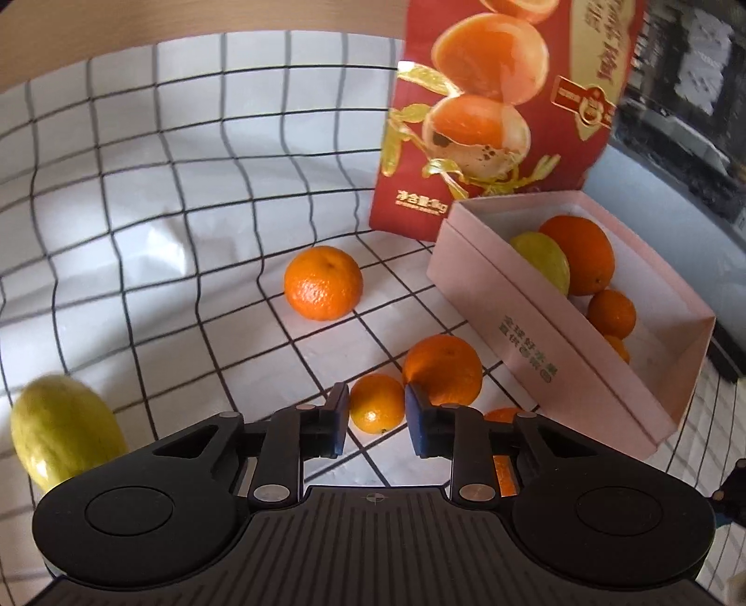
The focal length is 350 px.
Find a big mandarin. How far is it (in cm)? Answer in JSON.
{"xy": [322, 278], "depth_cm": 19.5}
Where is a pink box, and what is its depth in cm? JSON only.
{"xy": [581, 383], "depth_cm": 16.5}
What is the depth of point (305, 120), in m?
0.243
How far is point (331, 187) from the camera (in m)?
0.257
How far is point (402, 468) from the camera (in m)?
0.160
